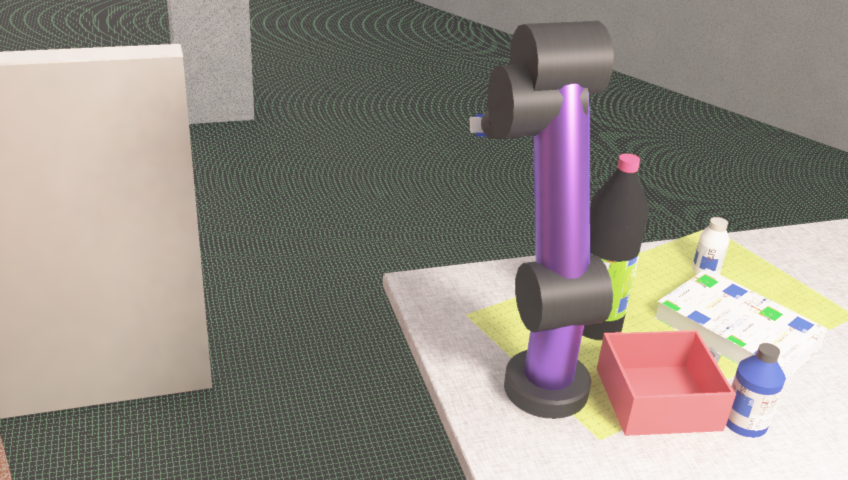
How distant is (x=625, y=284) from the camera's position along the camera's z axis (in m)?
1.421

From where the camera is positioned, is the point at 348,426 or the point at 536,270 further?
the point at 348,426

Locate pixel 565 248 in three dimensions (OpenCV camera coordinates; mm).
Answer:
(190, 11, 1211)

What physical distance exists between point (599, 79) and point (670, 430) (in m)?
0.513

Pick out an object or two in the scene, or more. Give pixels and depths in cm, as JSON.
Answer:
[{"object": "bottle", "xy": [711, 247], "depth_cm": 161.4}]

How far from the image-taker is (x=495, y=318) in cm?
150.6

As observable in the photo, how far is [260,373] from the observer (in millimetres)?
2471

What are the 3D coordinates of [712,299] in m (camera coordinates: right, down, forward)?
(0.489, 0.101, 1.529)

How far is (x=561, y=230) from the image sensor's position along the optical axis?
1.207 m

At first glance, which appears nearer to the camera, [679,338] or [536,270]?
[536,270]

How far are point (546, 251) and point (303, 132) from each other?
8.667 ft

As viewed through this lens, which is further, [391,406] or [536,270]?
[391,406]

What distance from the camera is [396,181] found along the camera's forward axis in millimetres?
3432

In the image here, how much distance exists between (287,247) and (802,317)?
6.091 ft

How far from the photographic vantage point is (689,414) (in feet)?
4.208

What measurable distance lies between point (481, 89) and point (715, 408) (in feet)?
10.171

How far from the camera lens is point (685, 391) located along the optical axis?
54.12 inches

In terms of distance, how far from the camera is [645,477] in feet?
4.021
